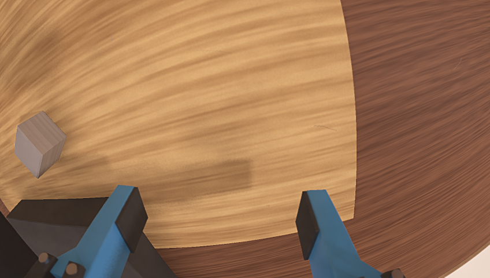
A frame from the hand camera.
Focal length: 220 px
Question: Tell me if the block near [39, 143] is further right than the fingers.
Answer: No

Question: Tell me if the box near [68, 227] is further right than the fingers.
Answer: No

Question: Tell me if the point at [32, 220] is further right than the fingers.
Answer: No

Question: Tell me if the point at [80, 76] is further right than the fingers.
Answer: No

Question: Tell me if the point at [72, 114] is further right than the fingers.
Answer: No

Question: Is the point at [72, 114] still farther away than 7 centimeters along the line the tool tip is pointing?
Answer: No

